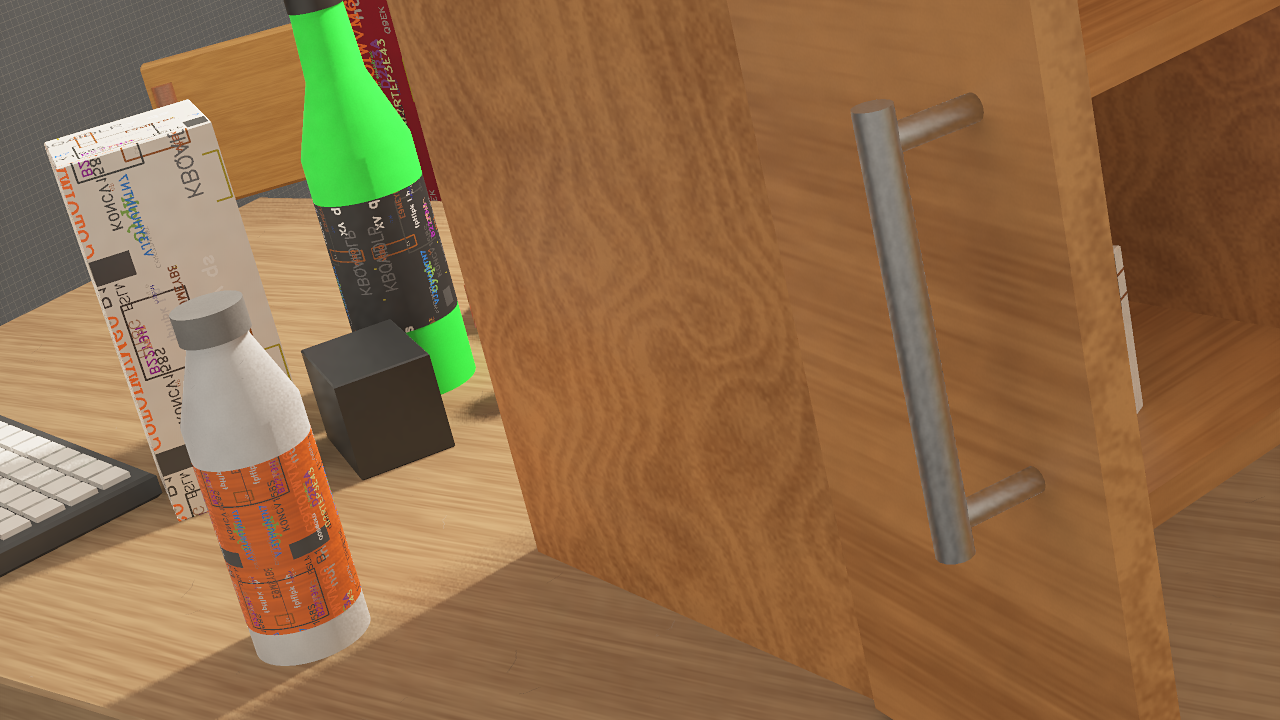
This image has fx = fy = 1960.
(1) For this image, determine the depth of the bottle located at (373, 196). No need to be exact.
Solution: Approximately 1019 millimeters.
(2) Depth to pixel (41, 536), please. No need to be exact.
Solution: I'd estimate 977 millimeters.
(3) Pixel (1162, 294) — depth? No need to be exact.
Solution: The camera is 912 millimeters from pixel (1162, 294).
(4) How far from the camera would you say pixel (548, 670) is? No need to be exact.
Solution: I'd say 763 millimeters.
